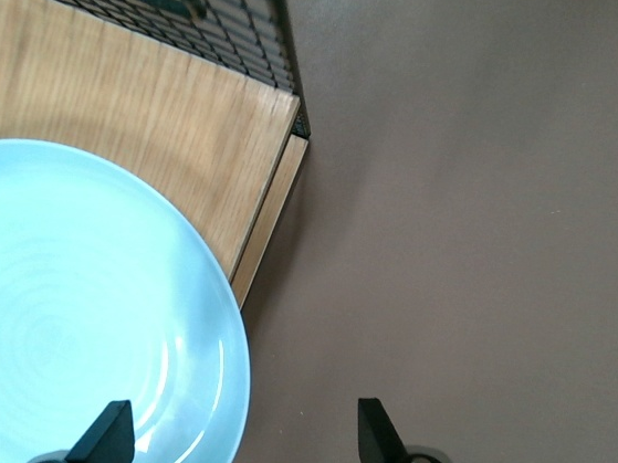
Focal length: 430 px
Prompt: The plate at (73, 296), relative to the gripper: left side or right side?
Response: left

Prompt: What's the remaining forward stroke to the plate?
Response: around 27mm

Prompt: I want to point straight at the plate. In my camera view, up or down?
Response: up

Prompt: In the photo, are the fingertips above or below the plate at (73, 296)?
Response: below

